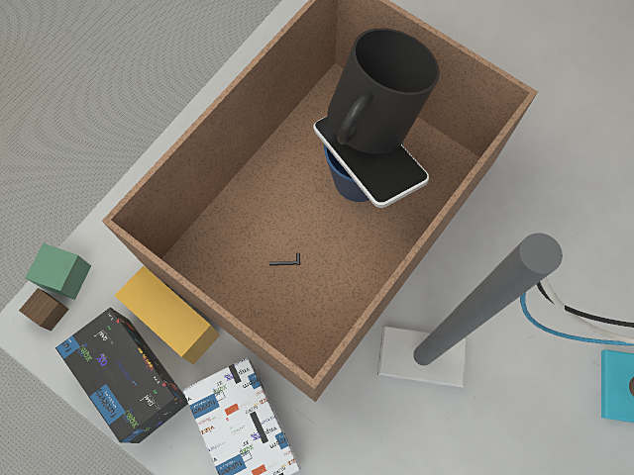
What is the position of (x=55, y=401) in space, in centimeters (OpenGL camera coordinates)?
(-67.3, -42.3, -160.0)

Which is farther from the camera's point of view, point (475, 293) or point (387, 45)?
point (387, 45)

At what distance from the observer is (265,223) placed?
776mm

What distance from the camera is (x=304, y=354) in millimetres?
723

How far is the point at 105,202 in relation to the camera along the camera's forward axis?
2.586ft

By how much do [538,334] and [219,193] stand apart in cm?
42.6

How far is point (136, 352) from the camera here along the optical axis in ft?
2.147

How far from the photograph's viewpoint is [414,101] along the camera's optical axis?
0.603m

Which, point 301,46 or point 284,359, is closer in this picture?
point 284,359

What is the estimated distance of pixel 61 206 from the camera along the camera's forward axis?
5.818 feet

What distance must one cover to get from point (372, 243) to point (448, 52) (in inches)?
9.44

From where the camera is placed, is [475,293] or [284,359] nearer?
[475,293]

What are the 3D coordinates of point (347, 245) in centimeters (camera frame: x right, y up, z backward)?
(3.7, -1.0, -76.6)

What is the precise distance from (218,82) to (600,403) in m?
0.623

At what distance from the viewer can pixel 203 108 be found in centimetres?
83.1

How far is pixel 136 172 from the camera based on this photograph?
0.801 meters

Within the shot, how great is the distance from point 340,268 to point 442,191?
166mm
